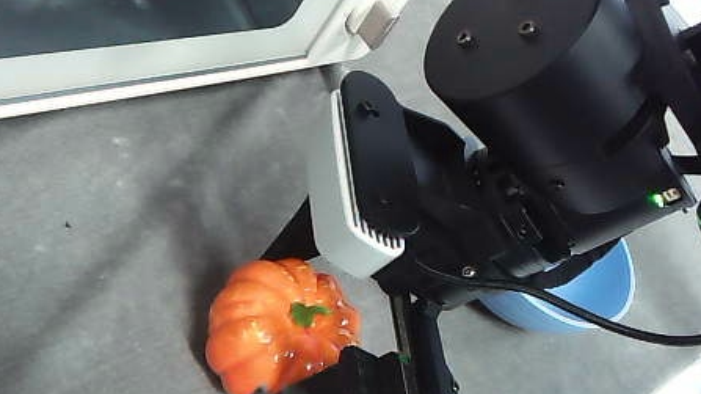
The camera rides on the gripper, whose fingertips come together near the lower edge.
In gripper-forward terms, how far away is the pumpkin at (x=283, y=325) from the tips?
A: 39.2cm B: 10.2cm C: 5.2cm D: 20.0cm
D: 20.0cm
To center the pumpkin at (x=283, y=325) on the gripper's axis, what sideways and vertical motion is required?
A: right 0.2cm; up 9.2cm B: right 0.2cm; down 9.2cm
B: right 0.2cm; down 9.2cm
